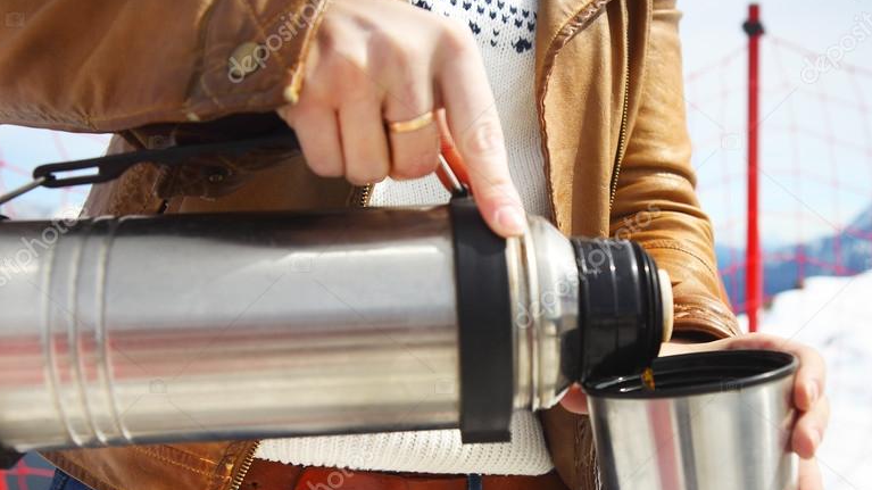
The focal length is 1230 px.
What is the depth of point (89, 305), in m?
0.544
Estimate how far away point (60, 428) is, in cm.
55.6
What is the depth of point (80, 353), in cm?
54.5
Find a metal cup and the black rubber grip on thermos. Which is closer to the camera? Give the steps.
Metal cup: at (699, 448), depth ≈ 61.8 cm
Black rubber grip on thermos: at (483, 325), depth ≈ 55.3 cm
Compare the depths: 55.3 < 61.8
Answer: black rubber grip on thermos
